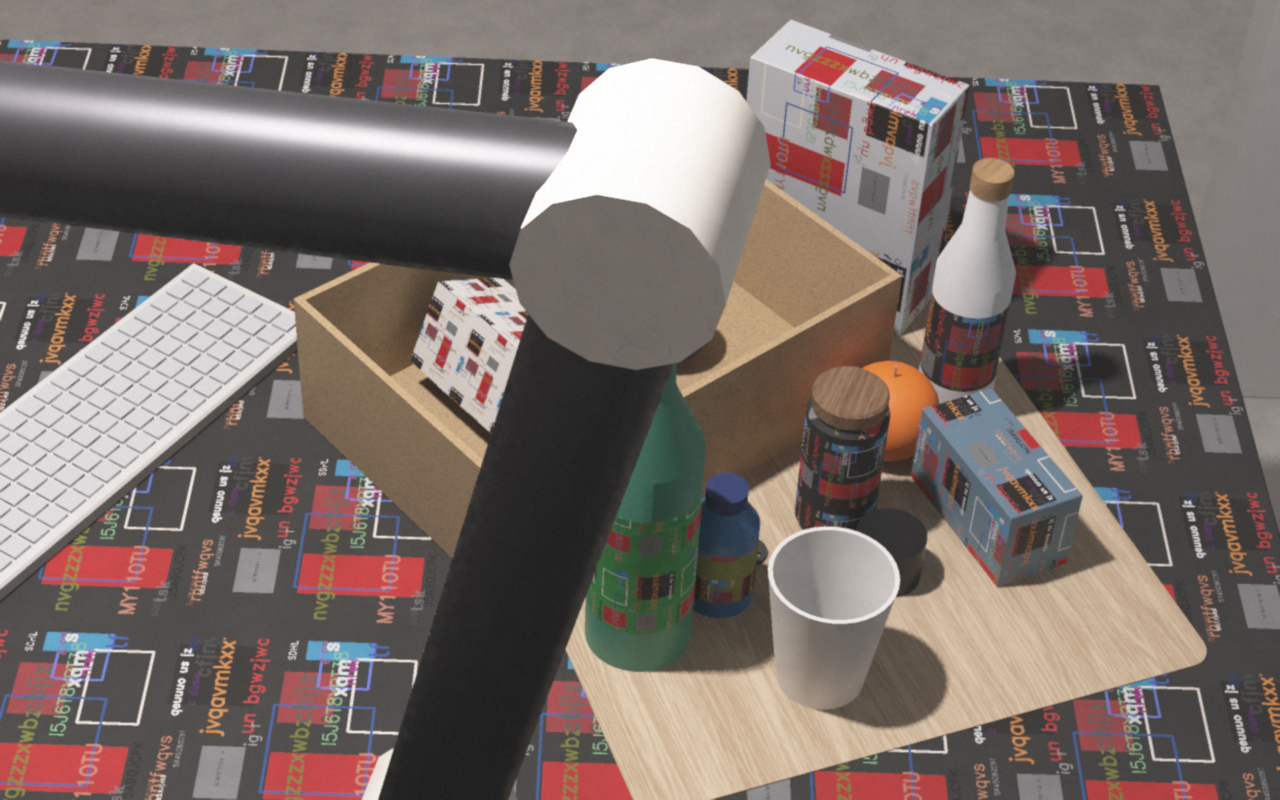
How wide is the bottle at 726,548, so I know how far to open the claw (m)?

~0.04 m

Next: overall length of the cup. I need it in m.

~0.12 m

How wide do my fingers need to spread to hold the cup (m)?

~0.08 m

